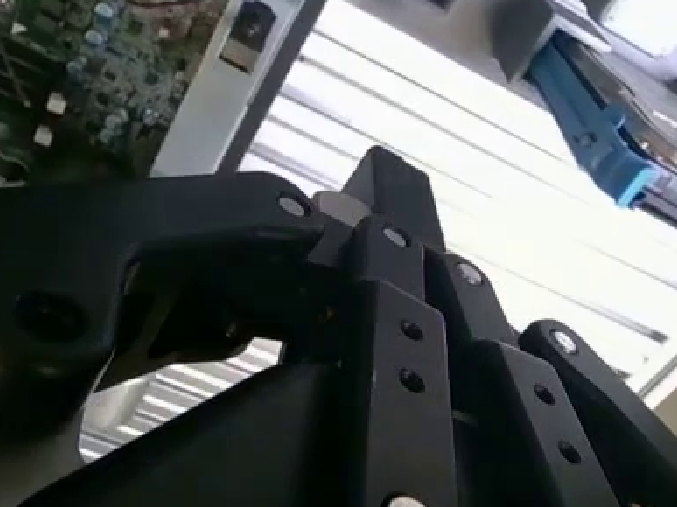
- Let me know the depth of the surface at [317, 451]. Answer in a sentence.
- That's 0.077 m.
- Let me know the depth of the surface at [244, 476]. Answer in a sentence.
- That's 0.070 m.
- Let me know the depth of the surface at [462, 125]. Answer in a sentence.
- That's 0.378 m.
- Let me know the depth of the surface at [140, 226]. Answer in a sentence.
- That's 0.091 m.
- Let me know the depth of the surface at [630, 303]. Answer in a sentence.
- That's 0.448 m.
